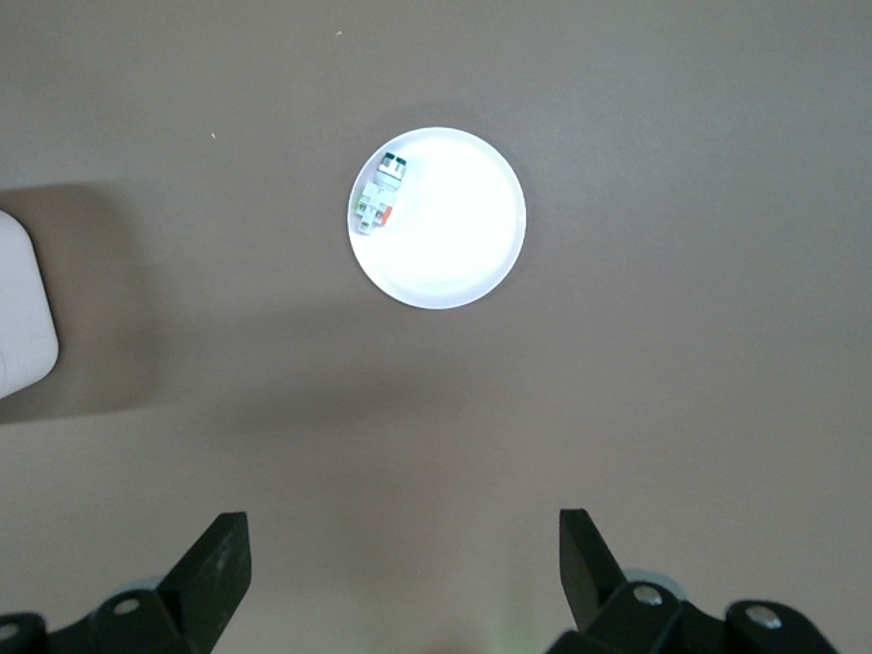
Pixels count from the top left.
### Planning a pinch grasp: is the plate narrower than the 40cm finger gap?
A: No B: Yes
B

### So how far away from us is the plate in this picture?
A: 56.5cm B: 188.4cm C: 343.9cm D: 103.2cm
A

